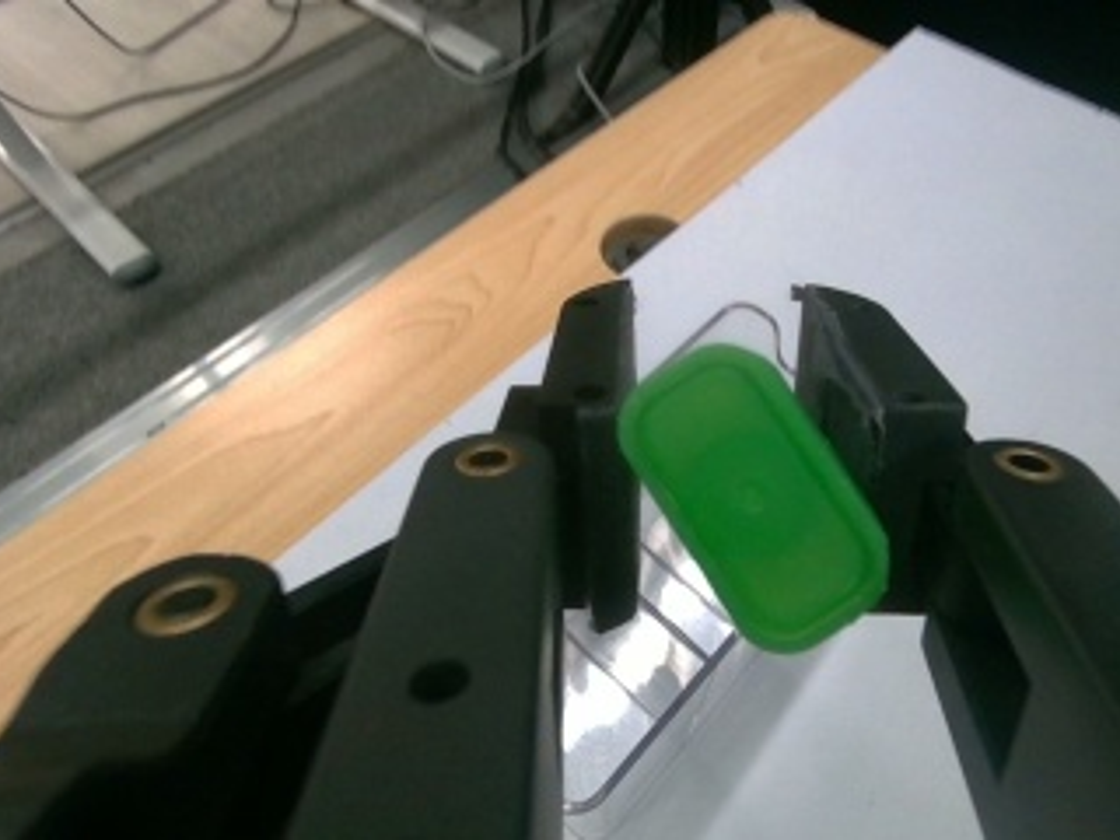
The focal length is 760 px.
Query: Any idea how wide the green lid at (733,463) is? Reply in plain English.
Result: To fit around the green lid at (733,463), the fingers should spread 0.7 inches.
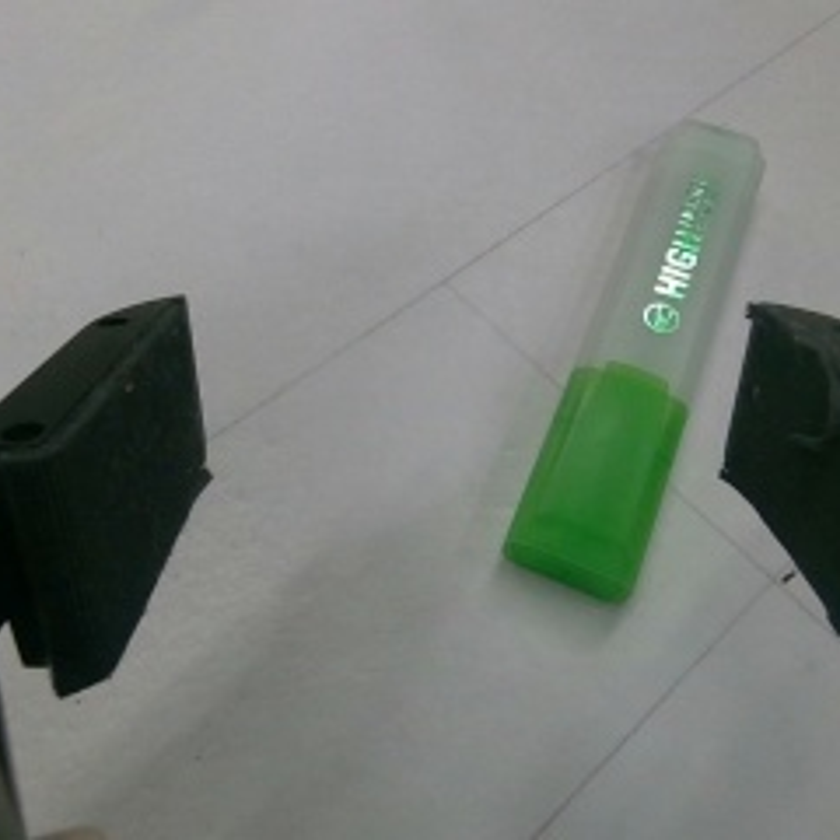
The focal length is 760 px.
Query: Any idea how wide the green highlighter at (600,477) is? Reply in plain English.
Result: To fit around the green highlighter at (600,477), the fingers should spread 0.9 inches.
